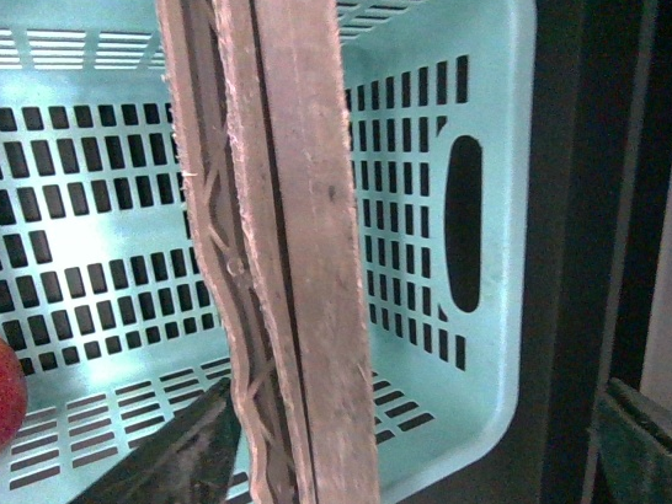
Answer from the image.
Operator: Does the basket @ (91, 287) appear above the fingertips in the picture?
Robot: Yes.
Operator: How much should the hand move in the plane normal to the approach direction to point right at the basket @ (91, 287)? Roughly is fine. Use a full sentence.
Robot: In the gripper's own frame, pointing the fingers straight at the basket @ (91, 287) calls for a shift of 8 inches to the left and 4 inches down.
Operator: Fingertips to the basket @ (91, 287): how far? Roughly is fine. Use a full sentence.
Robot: From the fingertips, the distance to the basket comes to 12 inches.
